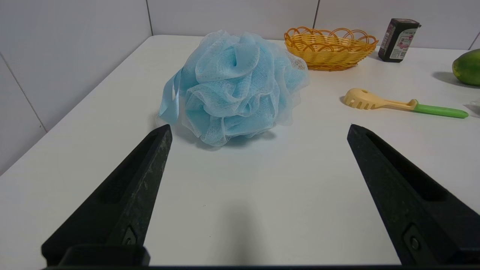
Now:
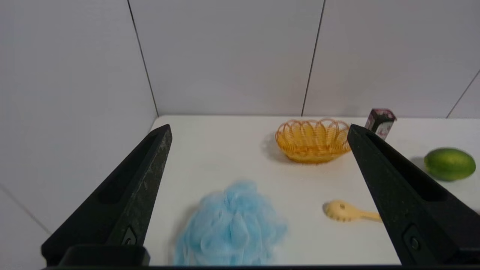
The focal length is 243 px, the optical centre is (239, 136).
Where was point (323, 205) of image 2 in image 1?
[340, 97]
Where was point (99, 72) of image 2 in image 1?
out of view
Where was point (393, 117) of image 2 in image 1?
[416, 23]
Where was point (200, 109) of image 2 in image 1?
[199, 28]
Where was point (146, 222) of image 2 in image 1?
on the gripper
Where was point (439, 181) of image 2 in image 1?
[471, 88]
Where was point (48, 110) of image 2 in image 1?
out of view
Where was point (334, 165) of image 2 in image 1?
[350, 72]
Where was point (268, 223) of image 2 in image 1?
[283, 56]
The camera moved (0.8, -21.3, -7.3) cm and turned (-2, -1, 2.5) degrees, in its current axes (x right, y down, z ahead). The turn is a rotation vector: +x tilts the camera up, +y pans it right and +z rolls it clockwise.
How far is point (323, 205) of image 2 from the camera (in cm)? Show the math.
Same point in image 1: (340, 97)
Lens distortion: small
With the camera's turn undone = (340, 97) rotated by (2, 1, -2.5) degrees = (344, 83)
Disparity in y = 83 - 205 = -122 px
Pixels from centre = 83 - 136 = -53 px
Depth = (focal length * move down - pixels from centre * move ahead) / disparity = (243 * (-21.3) - (-53) * (-7.3)) / (-122) = (-5175.9 - 386.9) / (-122) = -5562.8 / (-122) = 45.6 cm
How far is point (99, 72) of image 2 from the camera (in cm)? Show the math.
Same point in image 1: out of view, so can't triangulate
Depth by eye: about 40.5 cm
